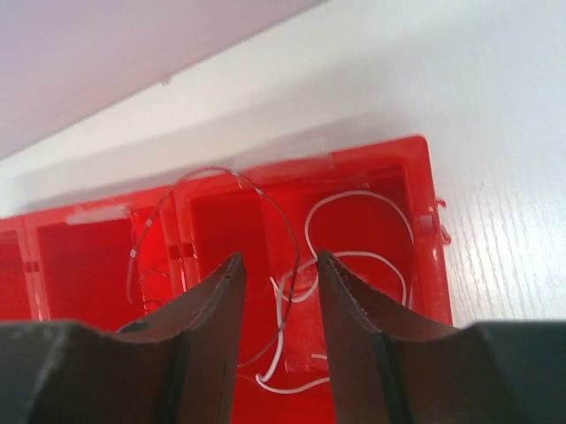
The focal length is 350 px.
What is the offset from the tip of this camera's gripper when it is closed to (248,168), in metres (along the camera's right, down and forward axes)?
(-0.014, -0.039, 0.006)

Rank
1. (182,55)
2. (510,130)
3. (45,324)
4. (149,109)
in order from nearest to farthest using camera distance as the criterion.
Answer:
(45,324)
(510,130)
(182,55)
(149,109)

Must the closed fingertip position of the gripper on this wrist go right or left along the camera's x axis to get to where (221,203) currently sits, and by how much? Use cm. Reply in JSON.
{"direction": "left", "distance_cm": 3.3}

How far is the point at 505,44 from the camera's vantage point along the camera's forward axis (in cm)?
18.0

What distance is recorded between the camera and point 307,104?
222 mm

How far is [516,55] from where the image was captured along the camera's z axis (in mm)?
179

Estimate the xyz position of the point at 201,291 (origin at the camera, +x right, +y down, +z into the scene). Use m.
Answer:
(-0.023, 0.021, 0.098)

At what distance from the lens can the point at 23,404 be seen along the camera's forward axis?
0.096 ft

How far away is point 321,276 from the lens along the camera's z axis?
133mm

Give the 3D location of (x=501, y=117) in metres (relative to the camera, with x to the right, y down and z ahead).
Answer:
(0.117, -0.053, 0.184)

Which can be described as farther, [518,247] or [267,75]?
[267,75]

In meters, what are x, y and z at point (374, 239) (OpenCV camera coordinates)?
(0.055, 0.014, 0.208)

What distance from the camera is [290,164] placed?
0.148 meters

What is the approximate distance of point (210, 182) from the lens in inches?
6.45

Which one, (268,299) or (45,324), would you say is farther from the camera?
(268,299)

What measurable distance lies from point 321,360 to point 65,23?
0.805 feet

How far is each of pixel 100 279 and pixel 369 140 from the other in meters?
0.214

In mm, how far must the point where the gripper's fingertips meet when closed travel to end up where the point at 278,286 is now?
89

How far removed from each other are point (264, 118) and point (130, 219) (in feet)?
0.466

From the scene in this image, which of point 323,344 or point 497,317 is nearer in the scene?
point 497,317

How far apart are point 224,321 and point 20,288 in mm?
310

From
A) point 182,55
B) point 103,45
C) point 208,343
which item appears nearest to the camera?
point 208,343

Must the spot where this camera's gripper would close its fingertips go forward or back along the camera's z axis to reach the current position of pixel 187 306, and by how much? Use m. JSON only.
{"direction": "back", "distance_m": 0.063}

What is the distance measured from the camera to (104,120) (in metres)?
0.287

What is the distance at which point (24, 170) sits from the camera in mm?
331

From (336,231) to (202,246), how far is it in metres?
0.086

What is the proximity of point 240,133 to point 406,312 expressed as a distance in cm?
18.9
